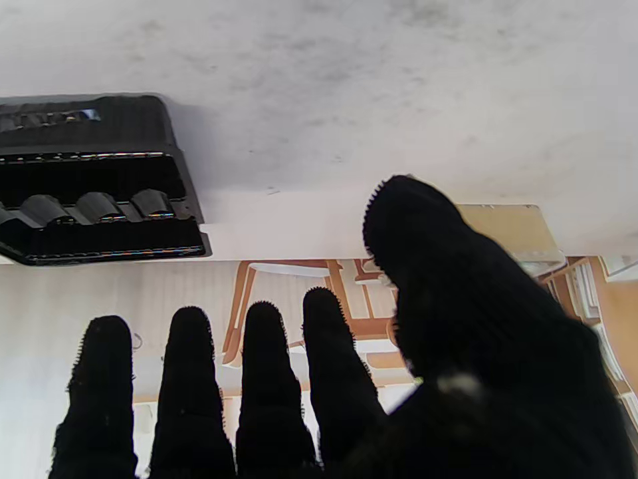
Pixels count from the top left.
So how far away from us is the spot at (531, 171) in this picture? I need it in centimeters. 30.8
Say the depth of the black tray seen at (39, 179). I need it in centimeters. 18.7
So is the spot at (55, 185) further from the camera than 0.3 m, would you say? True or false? false
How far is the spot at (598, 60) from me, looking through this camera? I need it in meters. 0.194
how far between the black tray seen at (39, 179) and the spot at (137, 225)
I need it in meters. 0.076
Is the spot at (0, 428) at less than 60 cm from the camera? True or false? true
